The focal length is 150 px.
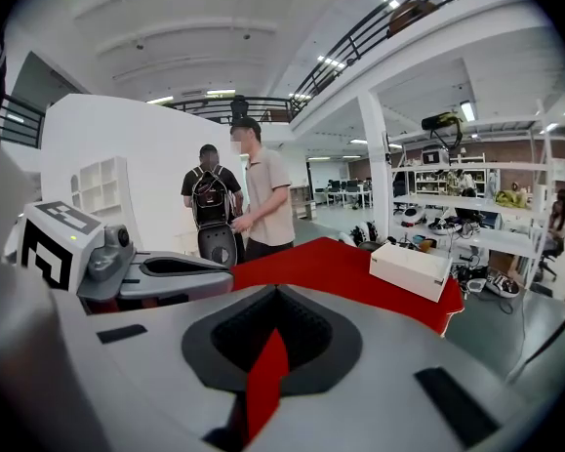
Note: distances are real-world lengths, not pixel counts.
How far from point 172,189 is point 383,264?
1.82 m

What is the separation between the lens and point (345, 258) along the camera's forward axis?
0.62 metres

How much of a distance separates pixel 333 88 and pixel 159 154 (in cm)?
280.7

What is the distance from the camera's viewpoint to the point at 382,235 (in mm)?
2031

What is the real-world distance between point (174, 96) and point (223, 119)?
3638 mm

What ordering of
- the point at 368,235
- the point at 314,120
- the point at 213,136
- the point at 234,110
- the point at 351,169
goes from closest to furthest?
1. the point at 213,136
2. the point at 368,235
3. the point at 314,120
4. the point at 234,110
5. the point at 351,169

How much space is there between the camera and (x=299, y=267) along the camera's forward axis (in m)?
0.62

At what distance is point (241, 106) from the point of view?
10.497ft

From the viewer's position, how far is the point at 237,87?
4.48 metres

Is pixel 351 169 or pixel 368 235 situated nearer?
pixel 368 235

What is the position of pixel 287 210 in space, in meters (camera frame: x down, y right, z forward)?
(-0.105, 0.033, 0.988)

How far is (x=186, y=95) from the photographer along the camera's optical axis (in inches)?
160.35

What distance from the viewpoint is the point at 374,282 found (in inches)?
17.07

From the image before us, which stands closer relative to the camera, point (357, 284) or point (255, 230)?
point (357, 284)

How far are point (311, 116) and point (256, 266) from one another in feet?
11.18

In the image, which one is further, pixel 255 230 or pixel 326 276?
pixel 255 230

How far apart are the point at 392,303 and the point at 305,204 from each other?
488.2 centimetres

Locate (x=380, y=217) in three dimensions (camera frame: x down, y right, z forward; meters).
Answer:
(-0.116, 1.478, 2.000)

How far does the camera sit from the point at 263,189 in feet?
3.03

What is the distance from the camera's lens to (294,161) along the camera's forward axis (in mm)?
4888

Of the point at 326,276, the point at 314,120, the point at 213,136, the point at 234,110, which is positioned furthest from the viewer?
the point at 234,110

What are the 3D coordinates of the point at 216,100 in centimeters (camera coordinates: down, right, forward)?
(-316.2, -168.7, 279.6)

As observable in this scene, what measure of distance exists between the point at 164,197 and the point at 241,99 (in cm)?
357.2
